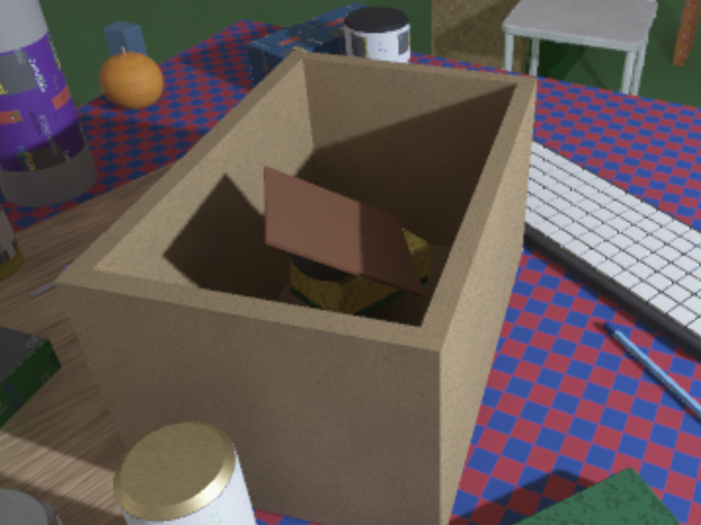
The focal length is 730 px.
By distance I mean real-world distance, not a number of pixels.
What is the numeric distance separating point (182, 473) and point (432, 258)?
1.168ft

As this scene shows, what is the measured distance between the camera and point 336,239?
43.8 cm

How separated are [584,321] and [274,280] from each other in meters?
0.256

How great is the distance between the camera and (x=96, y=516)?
481mm

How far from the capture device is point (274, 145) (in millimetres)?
571

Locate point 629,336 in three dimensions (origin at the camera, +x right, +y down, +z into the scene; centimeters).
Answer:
(22.3, 5.9, 56.0)

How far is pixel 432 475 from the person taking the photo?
1.278ft

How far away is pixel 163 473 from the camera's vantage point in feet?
1.116

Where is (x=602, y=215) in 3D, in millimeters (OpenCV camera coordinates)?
(236, -44, 661)

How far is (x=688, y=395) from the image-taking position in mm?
501

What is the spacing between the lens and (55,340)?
24.01 inches

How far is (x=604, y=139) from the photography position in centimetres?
80.3

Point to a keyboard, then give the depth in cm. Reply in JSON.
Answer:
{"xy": [645, 258], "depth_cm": 60.7}

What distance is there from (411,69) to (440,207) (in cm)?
12.7
